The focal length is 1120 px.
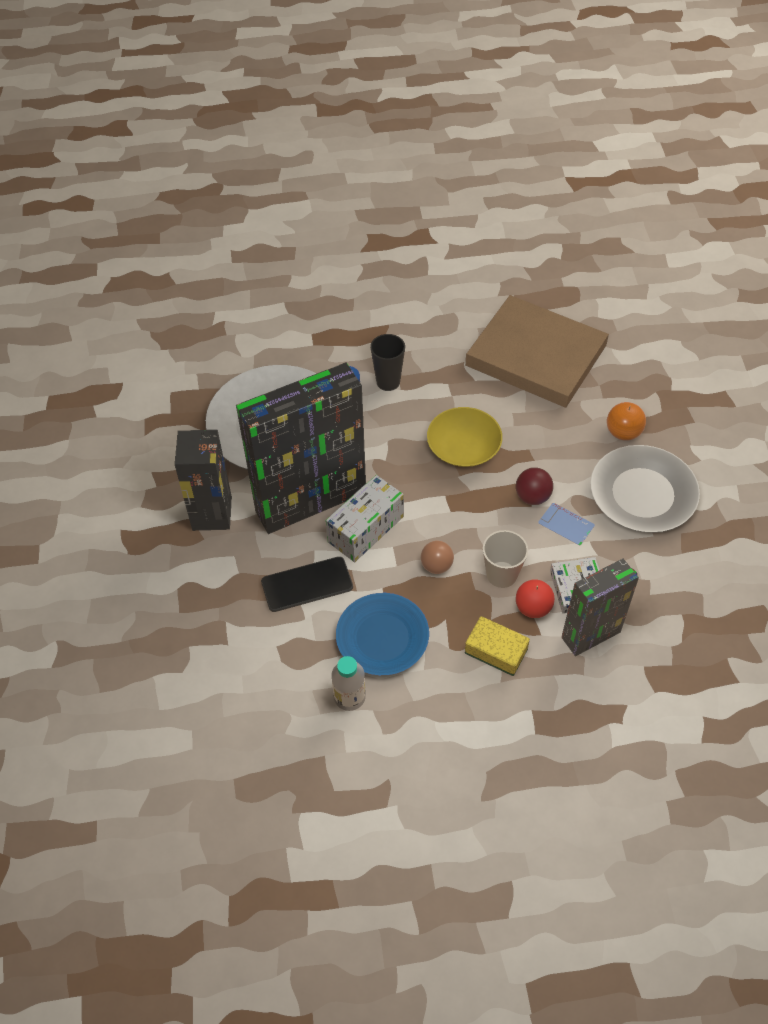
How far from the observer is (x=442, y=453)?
206.0 centimetres

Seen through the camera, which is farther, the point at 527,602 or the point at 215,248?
the point at 215,248

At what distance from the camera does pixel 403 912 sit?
1599 millimetres

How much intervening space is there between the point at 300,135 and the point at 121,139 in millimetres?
417

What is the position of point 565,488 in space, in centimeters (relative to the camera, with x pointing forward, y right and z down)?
(202.3, 32.7, -4.2)

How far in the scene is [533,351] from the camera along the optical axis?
7.114 ft

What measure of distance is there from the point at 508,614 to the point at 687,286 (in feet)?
2.884

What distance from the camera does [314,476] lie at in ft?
6.256

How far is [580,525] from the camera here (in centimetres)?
197.5

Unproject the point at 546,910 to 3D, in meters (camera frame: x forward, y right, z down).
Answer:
(1.598, 0.232, 0.568)

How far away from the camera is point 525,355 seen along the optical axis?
2.163 m

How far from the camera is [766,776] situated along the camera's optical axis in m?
1.708

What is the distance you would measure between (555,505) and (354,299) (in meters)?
0.638

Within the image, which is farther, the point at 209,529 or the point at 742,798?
the point at 209,529

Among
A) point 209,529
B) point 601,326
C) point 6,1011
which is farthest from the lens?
point 601,326

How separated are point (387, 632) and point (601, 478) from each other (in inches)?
19.41

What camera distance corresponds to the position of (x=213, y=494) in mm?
1891

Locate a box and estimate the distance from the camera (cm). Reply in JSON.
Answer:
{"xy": [365, 518], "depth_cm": 190.5}
